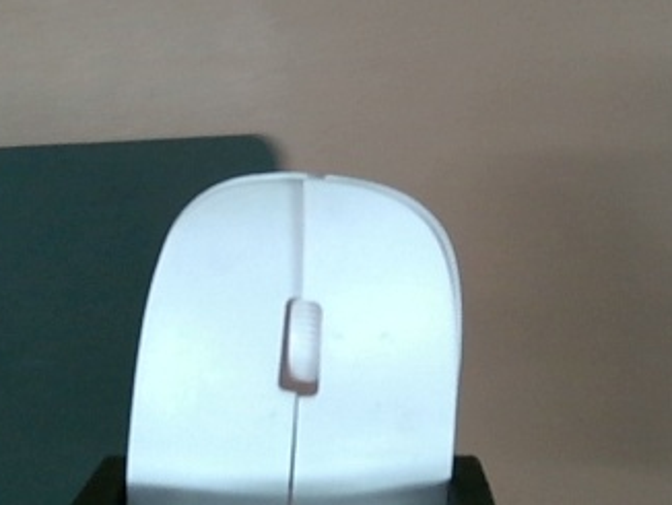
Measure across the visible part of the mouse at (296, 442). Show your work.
Real size ≈ 5.8 cm
Opposite edges: (131, 430), (452, 455)
Apparent size = √((452 − 131)² + (455 − 430)²) = 322 px
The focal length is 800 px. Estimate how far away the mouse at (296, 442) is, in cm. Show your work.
Depth = focal length × real size ÷ apparent size = 800 × 5.8 ÷ 322 = 14.4 cm
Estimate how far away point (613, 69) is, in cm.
27.9
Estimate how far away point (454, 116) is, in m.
0.291
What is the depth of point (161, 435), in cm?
14.4
